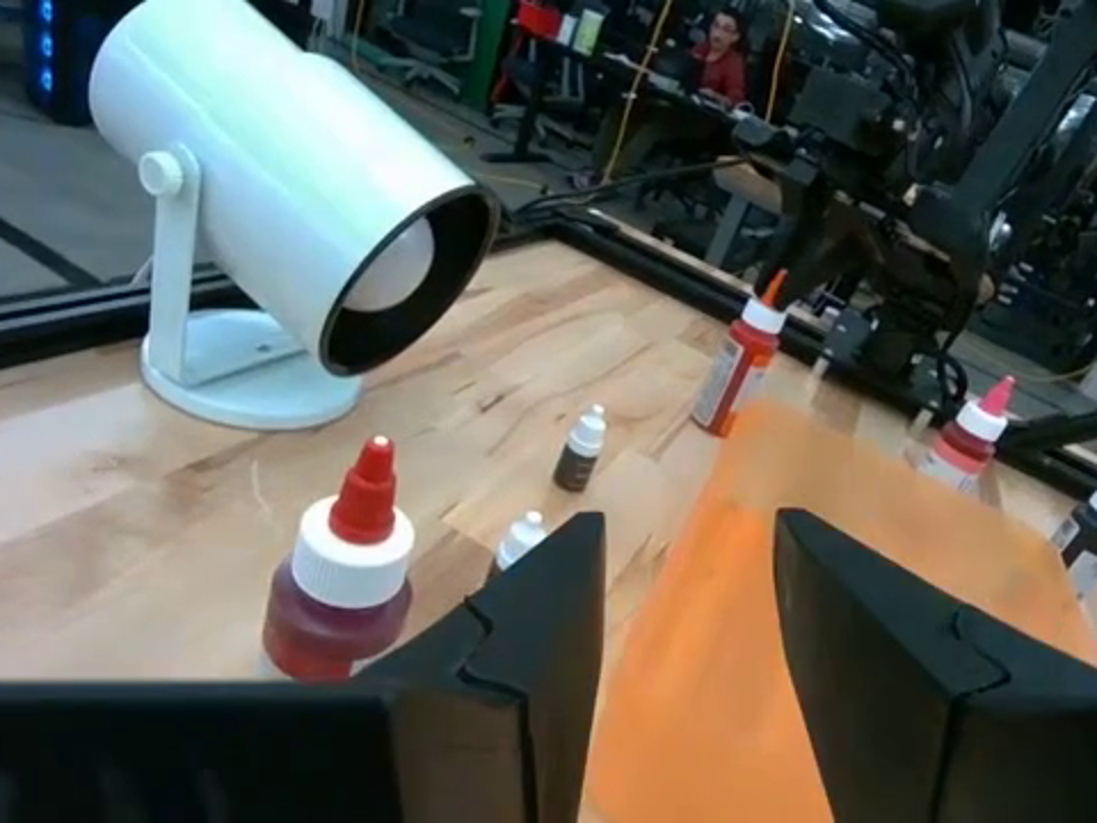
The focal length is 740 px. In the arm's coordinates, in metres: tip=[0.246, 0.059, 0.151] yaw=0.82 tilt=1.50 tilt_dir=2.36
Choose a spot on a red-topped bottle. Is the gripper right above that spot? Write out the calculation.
Red-topped bottle: pixel (346, 572)
Where the gripper would land: below the picture
Error right in the picture ~ -0.056 m
Error up in the picture ~ 0.051 m
Picture right, in the arm's axes = (cos(yaw), sin(yaw)) = (cos(0.82), sin(0.82)) = (0.682, 0.731)
Picture up, in the arm's axes = (-sin(yaw), cos(yaw)) = (-0.731, 0.682)
Move = error right * picture right + error up * picture up = -0.056 * (0.682, 0.731) + 0.051 * (-0.731, 0.682) = (-0.075, -0.006) m
Goal = tip + move = (0.246, 0.059) + (-0.075, -0.006) = (0.171, 0.053) m
Length of the move = sqrt((-0.075)**2 + (-0.006)**2) = 0.075 m
Lined up (within 0.02 m)? 0.075 >= 0.02, so no
